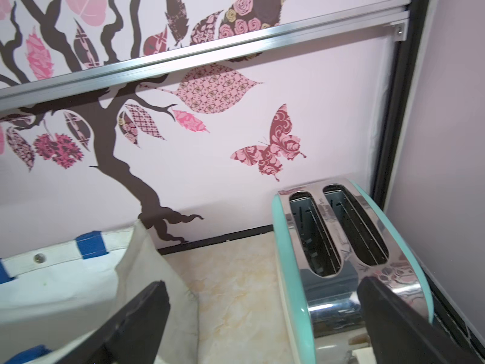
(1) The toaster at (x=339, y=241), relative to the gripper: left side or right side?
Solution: right
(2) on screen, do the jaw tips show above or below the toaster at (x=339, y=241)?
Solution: below
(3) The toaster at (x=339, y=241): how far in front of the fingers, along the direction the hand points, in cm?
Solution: about 15.0 cm
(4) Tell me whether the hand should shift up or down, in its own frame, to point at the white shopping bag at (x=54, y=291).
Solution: down
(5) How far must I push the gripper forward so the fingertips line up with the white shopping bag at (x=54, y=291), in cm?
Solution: about 14.9 cm
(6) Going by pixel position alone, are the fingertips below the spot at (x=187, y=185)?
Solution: yes
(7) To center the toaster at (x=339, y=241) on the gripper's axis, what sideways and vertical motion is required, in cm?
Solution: 10.1 cm to the right, 11.3 cm down
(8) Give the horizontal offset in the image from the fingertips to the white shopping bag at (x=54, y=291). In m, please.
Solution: 0.338 m to the left
